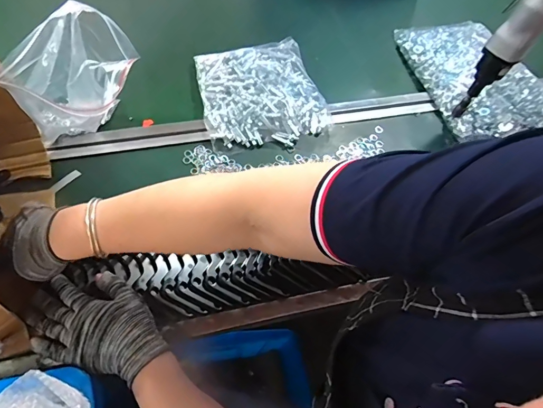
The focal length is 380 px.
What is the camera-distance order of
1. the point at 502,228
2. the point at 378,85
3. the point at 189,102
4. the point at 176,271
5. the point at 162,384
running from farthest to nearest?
the point at 378,85
the point at 189,102
the point at 176,271
the point at 162,384
the point at 502,228

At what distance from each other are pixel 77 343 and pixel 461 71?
722 millimetres

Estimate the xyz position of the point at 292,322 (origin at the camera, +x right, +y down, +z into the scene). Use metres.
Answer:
(0.026, 0.151, 0.486)

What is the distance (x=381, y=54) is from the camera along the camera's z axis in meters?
0.767

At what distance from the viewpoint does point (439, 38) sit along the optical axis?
751 mm

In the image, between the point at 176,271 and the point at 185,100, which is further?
the point at 185,100

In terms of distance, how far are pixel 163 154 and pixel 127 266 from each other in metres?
0.191

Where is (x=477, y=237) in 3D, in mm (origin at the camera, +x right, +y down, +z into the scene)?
(116, 19, 225)

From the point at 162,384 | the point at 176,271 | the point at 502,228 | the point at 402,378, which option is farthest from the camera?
the point at 176,271

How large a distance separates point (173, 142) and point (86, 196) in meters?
0.155

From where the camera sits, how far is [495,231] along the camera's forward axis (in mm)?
219

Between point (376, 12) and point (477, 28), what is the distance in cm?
19.6

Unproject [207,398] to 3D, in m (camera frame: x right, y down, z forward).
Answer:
(-0.069, 0.207, 0.396)

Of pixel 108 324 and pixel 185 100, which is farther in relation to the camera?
pixel 185 100

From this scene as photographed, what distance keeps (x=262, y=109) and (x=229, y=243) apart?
314 millimetres

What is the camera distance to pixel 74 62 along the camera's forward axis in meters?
0.421

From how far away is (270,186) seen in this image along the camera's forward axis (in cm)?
32.0

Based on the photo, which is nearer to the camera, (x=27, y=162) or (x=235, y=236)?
(x=235, y=236)

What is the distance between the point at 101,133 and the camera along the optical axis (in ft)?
1.877

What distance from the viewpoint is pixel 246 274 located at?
0.487 metres

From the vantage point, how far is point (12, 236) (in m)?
0.395

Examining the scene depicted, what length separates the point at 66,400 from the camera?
0.349m

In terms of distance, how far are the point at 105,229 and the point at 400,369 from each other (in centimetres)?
27.9
